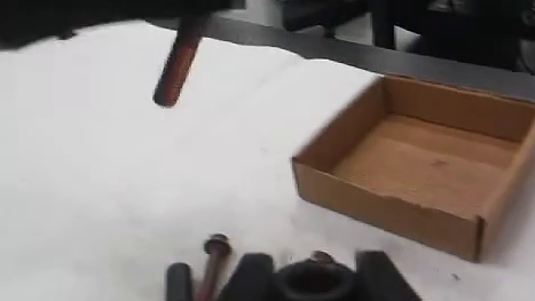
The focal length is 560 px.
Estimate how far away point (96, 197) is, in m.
0.48
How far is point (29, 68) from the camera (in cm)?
72.6
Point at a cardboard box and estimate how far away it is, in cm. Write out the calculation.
Position in the image: (423, 160)
Edges: (332, 119), (516, 186)
Size in pixels = sqrt((516 - 332)^2 + (186 - 119)^2) = 196 px
Actual size: about 15.7 cm
Distance = focal length * actual size / size in pixels = 560 * 15.7 / 196 = 44.9 cm
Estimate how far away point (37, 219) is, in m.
0.47
